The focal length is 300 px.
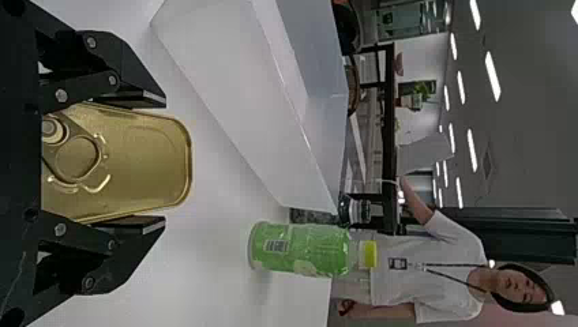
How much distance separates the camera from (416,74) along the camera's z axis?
30.067 ft

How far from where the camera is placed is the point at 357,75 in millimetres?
1751

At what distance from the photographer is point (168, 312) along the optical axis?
0.244m

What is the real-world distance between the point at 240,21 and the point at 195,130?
11.4cm

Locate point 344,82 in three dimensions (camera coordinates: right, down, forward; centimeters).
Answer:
(10.4, -15.2, 55.9)

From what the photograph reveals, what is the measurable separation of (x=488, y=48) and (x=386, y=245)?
21.249ft

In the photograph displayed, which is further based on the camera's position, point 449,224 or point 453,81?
point 453,81

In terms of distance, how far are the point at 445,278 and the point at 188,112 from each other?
1.612 meters

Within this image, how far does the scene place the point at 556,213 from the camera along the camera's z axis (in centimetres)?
173.6

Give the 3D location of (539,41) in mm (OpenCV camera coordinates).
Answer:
(3535, -1716, 4139)

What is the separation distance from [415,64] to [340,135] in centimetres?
986.2

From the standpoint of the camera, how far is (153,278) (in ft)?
0.758

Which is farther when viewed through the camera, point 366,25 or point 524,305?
point 366,25

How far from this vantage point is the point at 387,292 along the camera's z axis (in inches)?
59.18

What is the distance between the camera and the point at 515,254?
5.537 ft

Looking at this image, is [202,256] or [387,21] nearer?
[202,256]

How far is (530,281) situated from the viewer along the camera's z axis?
1355 mm

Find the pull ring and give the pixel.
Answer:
[55, 128]
